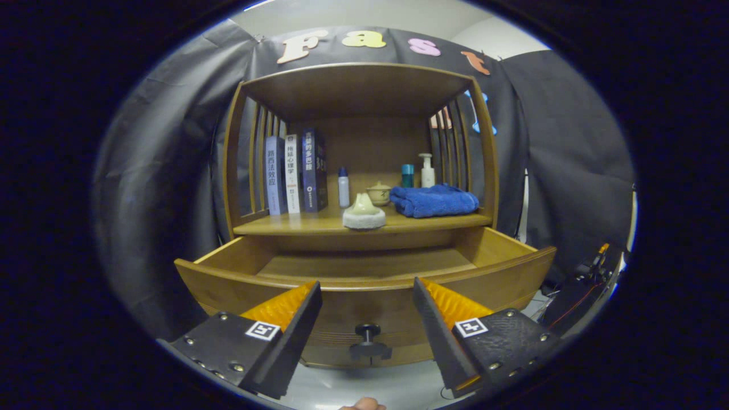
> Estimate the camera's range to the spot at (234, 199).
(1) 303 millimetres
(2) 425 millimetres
1
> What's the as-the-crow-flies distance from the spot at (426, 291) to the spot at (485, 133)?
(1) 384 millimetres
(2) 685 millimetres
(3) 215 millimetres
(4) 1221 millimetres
1
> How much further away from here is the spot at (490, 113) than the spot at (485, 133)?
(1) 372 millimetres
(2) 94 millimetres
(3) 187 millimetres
1
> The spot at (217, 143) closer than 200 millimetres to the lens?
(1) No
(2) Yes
1
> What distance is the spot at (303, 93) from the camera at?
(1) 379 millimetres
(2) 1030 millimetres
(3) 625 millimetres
1
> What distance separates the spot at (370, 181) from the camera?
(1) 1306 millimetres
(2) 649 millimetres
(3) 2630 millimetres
2
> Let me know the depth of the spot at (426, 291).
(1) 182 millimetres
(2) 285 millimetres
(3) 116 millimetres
3
